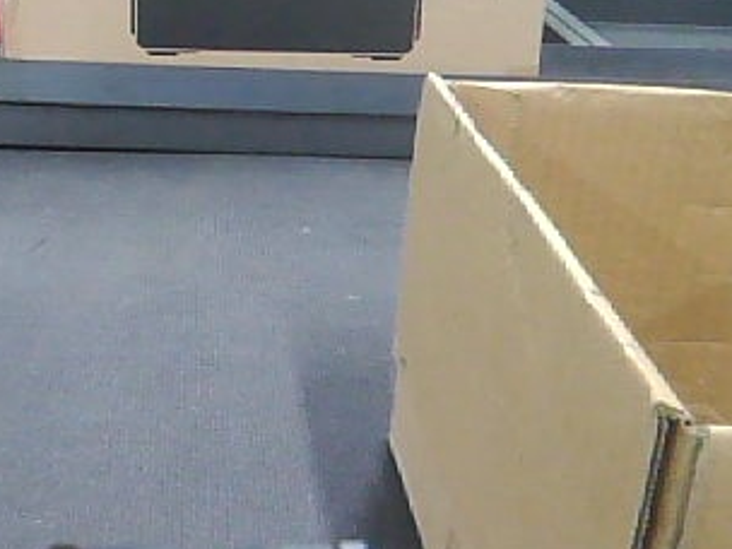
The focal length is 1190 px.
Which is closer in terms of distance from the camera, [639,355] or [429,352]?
[639,355]

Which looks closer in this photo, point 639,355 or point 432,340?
point 639,355

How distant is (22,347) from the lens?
680mm

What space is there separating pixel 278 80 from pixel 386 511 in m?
0.51

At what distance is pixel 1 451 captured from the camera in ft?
1.91

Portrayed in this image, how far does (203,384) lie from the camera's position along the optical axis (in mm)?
668

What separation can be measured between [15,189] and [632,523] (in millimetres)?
703

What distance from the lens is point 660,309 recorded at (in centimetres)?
61.2

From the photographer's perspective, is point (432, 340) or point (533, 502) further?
point (432, 340)

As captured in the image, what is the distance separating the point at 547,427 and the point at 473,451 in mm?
90

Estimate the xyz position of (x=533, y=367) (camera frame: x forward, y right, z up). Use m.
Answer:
(0.383, 0.051, -0.029)

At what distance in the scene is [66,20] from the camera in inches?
37.53

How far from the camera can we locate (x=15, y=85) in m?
0.95

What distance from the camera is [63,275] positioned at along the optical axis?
2.545 ft

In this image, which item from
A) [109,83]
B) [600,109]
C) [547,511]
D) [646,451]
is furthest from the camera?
[109,83]

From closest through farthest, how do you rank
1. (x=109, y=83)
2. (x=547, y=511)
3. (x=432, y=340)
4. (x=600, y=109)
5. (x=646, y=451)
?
(x=646, y=451) < (x=547, y=511) < (x=432, y=340) < (x=600, y=109) < (x=109, y=83)

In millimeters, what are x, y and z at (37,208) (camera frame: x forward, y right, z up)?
(876, -248, 51)

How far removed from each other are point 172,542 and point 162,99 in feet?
1.73

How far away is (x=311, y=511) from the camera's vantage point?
1.863 feet

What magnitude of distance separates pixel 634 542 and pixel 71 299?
0.51 m

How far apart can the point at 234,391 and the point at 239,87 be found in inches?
15.57

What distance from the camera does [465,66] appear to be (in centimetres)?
103.9

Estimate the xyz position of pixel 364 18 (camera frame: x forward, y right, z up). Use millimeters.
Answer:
(1008, -2, 215)
